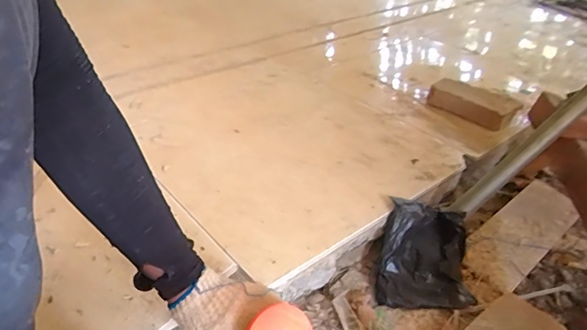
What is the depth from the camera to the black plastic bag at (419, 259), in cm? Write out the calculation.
Edges: (412, 200), (412, 309)
Actual span across the line of sight ≈ 16.3 cm
Apparent span = 309 - 200 = 109 px
Focal length ≈ 440 px
Distance from the camera = focal length × actual span / apparent span = 440 × 16.3 / 109 = 65.8 cm
